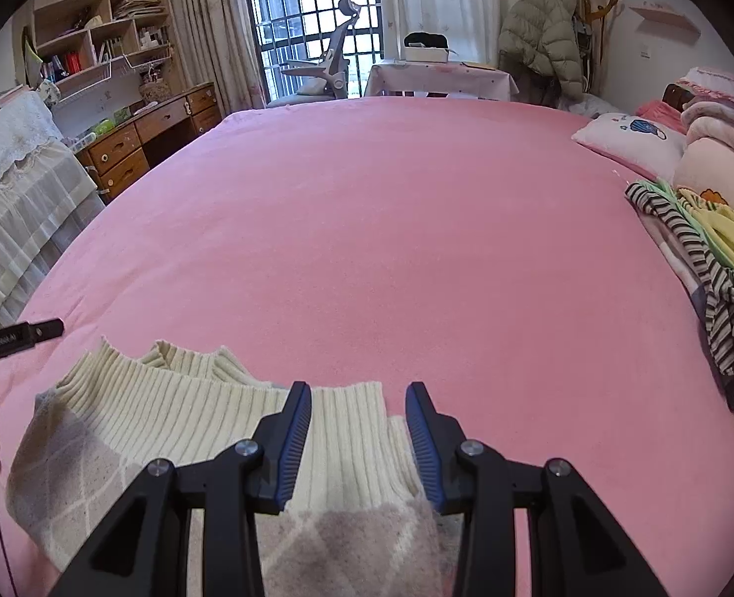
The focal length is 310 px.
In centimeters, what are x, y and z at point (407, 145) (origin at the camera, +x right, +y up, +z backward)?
(8.6, 32.5, -58.2)

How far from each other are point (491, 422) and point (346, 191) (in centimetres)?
37.3

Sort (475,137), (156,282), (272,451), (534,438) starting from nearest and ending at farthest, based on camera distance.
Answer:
(272,451)
(534,438)
(156,282)
(475,137)

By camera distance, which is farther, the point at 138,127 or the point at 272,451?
the point at 138,127

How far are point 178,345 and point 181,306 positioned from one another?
0.188ft

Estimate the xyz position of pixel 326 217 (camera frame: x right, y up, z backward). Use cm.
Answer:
(-5.4, 11.0, -40.0)

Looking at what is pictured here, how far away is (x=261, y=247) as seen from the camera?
366 millimetres

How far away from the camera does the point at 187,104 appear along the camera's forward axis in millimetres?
1362

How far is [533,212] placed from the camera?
1.302ft

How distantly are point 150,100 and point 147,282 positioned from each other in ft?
7.035

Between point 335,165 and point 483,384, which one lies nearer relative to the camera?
point 483,384

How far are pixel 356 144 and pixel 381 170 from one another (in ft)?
0.515

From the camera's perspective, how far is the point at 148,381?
22.2 cm

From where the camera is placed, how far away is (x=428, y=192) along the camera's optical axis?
434mm

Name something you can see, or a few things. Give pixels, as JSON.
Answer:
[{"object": "barred window", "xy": [317, 33]}]

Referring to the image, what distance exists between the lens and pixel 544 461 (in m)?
0.179

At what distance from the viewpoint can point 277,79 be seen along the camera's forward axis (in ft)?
5.750

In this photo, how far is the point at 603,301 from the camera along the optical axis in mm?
278
